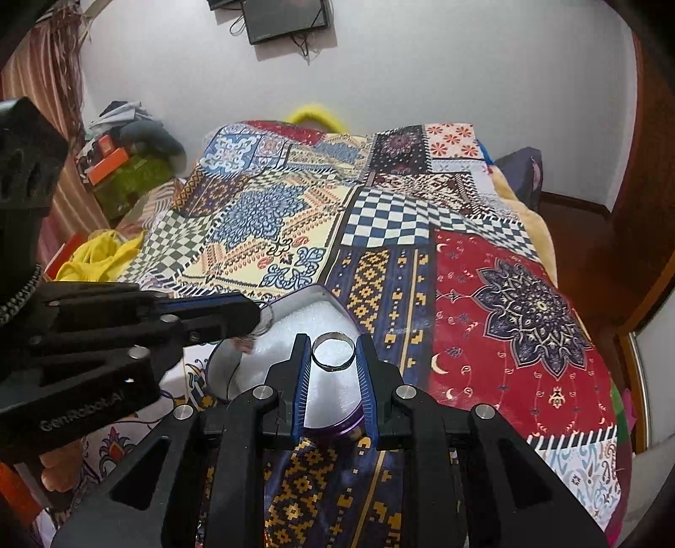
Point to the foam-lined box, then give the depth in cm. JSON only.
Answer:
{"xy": [295, 295], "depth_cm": 17.5}

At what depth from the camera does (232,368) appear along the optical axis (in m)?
0.15

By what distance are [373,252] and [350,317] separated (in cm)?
9.8

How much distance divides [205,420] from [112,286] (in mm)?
96

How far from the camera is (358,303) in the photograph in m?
0.20

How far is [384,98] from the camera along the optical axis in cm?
102.7

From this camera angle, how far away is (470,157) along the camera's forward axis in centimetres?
47.5

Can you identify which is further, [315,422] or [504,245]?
[504,245]

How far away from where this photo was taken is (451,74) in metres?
0.84

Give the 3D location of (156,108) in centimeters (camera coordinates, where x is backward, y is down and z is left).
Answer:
(-112.9, -110.1, 111.0)

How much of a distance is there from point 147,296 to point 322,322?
4.16 inches

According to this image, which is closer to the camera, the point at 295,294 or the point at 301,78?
the point at 295,294

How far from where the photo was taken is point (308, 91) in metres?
1.06

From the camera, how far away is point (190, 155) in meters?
1.40

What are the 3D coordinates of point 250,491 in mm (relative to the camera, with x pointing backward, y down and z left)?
(-42, 48, 17)

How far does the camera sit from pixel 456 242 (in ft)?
0.73

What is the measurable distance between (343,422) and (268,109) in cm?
146.5

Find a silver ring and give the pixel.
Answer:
(333, 352)

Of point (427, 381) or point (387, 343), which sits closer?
point (427, 381)
